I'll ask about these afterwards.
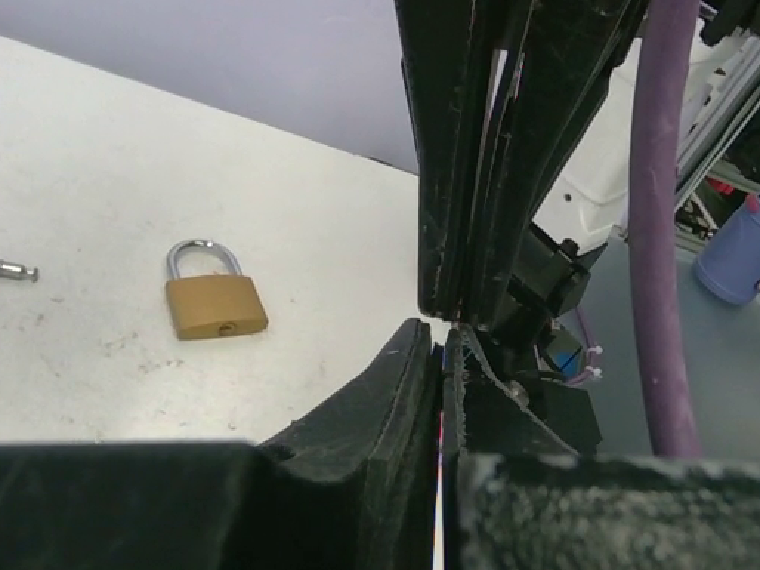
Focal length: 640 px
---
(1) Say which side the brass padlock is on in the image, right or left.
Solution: left
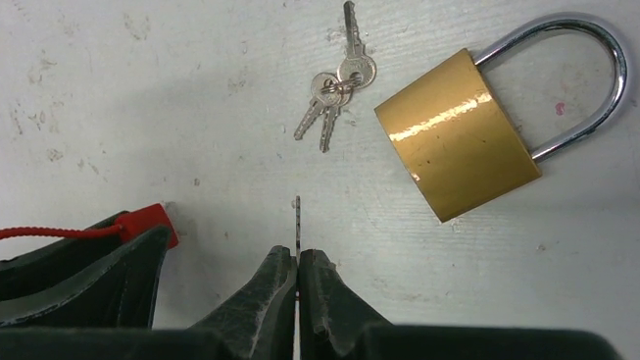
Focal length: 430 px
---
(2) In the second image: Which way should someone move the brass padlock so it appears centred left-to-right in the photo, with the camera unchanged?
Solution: left
